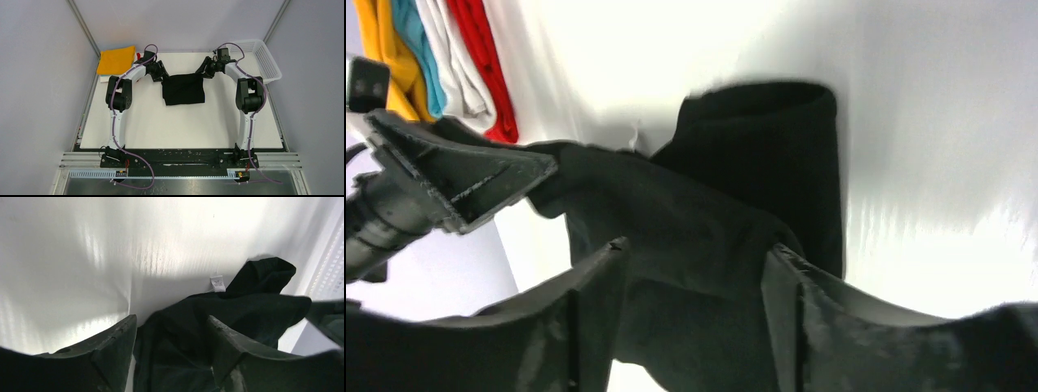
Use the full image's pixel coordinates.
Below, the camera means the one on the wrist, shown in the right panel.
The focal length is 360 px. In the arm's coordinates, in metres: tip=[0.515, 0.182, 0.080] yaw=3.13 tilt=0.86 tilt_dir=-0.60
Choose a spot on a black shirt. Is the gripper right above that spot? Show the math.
Black shirt: pixel (771, 147)
Spot straight below the gripper: (747, 208)
Gap right in the image ≈ 0.002 m
Gap up in the image ≈ 0.028 m
Image right, in the arm's axes = (cos(yaw), sin(yaw)) = (cos(3.13), sin(3.13)) = (-1.000, 0.012)
Image up, in the arm's axes = (-sin(yaw), cos(yaw)) = (-0.012, -1.000)
Move = gap right × image right + gap up × image up = 0.002 × (-1.000, 0.012) + 0.028 × (-0.012, -1.000) = (-0.002, -0.028) m
New position = tip + move = (0.515, 0.182) + (-0.002, -0.028) = (0.513, 0.154) m
Length of the move = √((-0.002)² + (-0.028)²) = 0.028 m
Lined up (within 0.02 m)? 0.028 ≥ 0.02, so no
